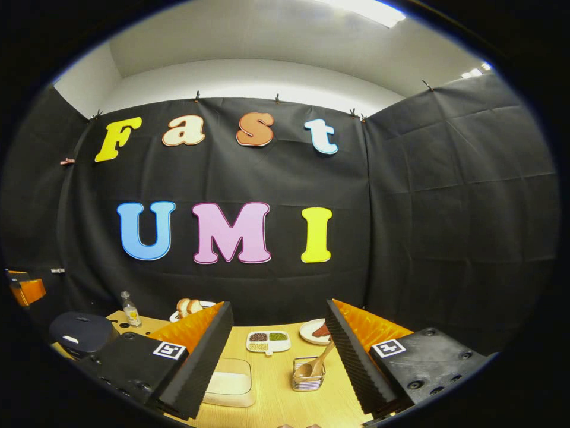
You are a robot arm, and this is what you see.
Query: Compare the spot at <314, 104> with the spot at <230, 109>: which one is closer to the camera?
a. the spot at <230, 109>
b. the spot at <314, 104>
Result: a
Query: camera to the spot at <227, 157> distance pls
a. 128.5 cm
b. 88.9 cm
c. 185.7 cm
d. 61.5 cm
Result: b
Query: Let me know the depth of the spot at <411, 159>.
a. 58.1 cm
b. 84.5 cm
c. 27.5 cm
d. 40.0 cm
Result: b
